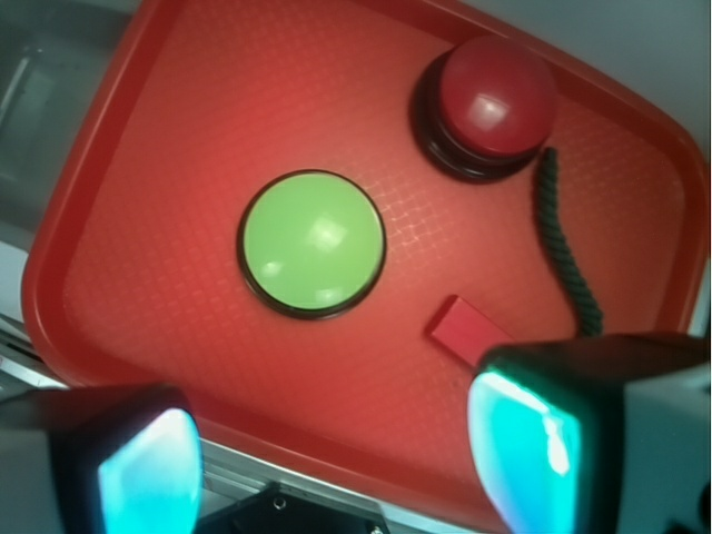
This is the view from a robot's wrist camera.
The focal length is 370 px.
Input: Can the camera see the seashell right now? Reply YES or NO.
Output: NO
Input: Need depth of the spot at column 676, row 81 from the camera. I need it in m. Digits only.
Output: 0.226
